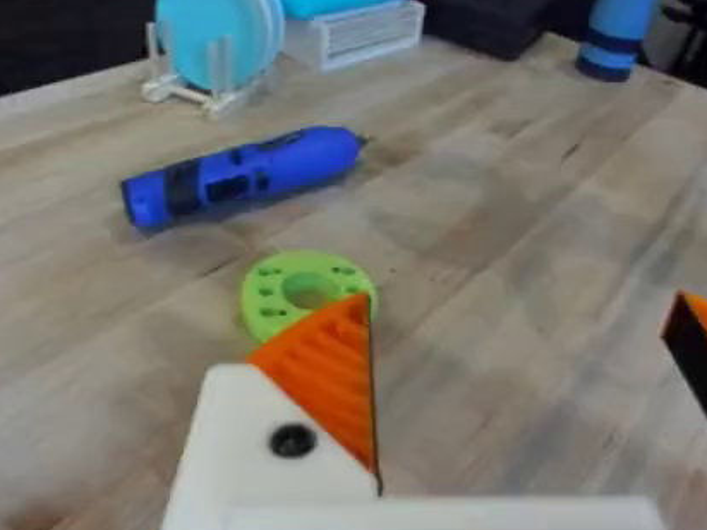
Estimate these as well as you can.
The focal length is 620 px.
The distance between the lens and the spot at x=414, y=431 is 365 millimeters.
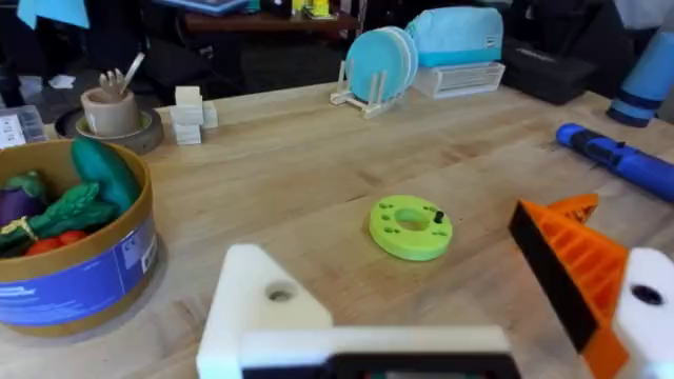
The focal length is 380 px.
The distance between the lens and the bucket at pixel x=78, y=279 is 263 millimeters.
